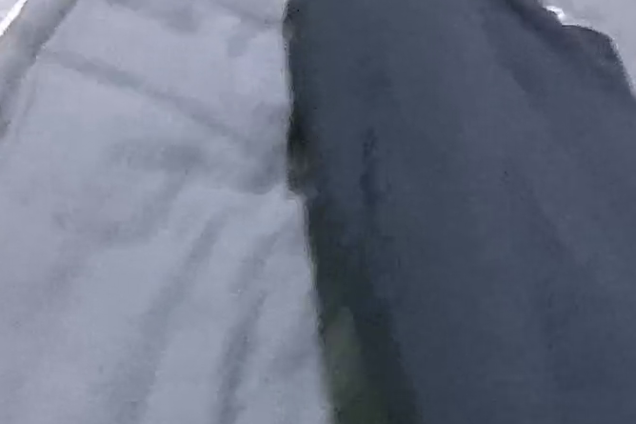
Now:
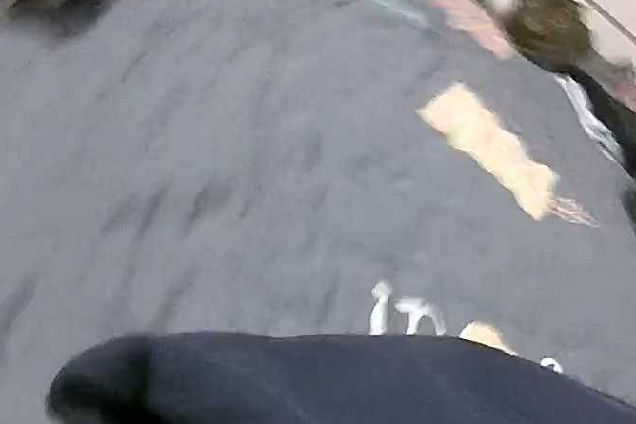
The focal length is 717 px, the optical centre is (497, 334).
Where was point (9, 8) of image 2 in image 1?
out of view
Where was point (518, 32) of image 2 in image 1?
out of view
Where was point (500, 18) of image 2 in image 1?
out of view
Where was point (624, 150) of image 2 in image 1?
out of view
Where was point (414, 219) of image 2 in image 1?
out of view
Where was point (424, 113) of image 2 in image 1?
out of view
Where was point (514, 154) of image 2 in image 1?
out of view
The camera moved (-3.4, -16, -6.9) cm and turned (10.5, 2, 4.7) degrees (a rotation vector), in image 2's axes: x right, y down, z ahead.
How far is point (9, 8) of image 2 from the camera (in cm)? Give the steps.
Match in image 1: out of view, so can't triangulate
Depth ≈ 34.0 cm
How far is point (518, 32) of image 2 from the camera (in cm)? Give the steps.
Match in image 1: out of view, so can't triangulate
Depth ≈ 131.1 cm
